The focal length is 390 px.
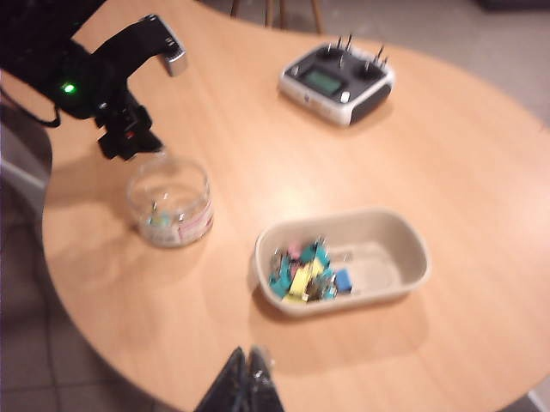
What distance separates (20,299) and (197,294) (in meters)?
1.14

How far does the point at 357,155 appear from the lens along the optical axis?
61.6cm

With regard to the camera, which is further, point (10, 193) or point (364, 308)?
point (10, 193)

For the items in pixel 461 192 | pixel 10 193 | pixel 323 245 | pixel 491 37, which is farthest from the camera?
pixel 491 37

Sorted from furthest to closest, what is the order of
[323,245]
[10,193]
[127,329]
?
[10,193]
[323,245]
[127,329]

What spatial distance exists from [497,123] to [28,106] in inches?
32.33

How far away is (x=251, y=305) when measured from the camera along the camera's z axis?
0.44 meters

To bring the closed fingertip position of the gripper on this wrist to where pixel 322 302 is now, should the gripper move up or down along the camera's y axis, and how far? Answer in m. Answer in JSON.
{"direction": "down", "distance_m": 0.062}

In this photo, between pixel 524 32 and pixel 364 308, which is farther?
pixel 524 32

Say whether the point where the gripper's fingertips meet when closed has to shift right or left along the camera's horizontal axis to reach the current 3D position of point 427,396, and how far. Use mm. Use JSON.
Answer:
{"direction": "right", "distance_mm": 151}

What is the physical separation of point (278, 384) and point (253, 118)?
17.41 inches

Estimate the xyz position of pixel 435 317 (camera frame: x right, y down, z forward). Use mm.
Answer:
(171, 124, 433)

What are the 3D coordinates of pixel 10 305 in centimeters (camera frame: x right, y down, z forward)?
(-87.1, 32.5, 126.6)

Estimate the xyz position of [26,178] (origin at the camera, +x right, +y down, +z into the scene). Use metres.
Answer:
(-0.364, -0.037, 0.563)

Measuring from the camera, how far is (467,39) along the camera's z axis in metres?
2.71

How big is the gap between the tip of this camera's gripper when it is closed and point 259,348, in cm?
33.2

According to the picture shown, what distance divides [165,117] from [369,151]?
35.2 cm

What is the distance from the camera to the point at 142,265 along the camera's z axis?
1.553 ft

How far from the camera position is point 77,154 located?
61.0 centimetres

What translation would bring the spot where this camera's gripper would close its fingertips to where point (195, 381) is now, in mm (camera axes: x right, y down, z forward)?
(-74, 136, 289)

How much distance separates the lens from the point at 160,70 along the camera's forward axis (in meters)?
0.79

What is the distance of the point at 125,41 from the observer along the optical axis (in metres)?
0.38

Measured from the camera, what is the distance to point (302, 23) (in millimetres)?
2874

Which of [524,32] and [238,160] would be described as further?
[524,32]

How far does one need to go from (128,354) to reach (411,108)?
0.59m

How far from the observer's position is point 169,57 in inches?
14.98

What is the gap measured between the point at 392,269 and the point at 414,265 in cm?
3.3
